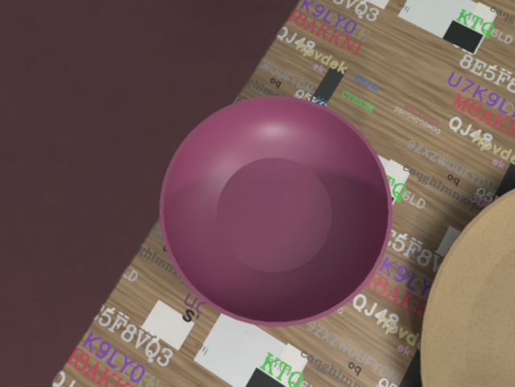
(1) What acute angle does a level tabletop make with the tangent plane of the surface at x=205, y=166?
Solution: 44 deg
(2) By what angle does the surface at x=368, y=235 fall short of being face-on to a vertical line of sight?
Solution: 59 deg
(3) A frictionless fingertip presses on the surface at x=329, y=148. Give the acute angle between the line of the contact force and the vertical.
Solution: 46 deg
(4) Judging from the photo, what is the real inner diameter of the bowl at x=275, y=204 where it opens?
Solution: 140 mm
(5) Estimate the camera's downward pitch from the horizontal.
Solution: 79 deg
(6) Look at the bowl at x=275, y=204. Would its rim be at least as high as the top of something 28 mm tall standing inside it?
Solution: yes
